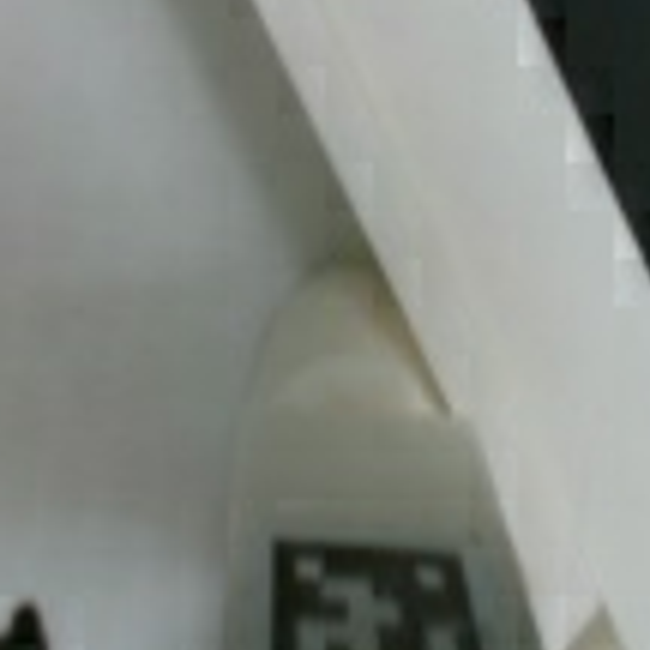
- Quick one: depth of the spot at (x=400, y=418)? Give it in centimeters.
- around 12 centimeters
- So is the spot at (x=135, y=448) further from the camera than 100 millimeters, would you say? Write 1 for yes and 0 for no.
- 1
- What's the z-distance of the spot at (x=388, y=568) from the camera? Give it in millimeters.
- around 100 millimeters
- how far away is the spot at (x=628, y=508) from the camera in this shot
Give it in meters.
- around 0.13 meters
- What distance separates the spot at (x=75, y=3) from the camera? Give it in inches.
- around 6 inches
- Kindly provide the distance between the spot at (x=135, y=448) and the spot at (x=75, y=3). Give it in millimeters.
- around 43 millimeters
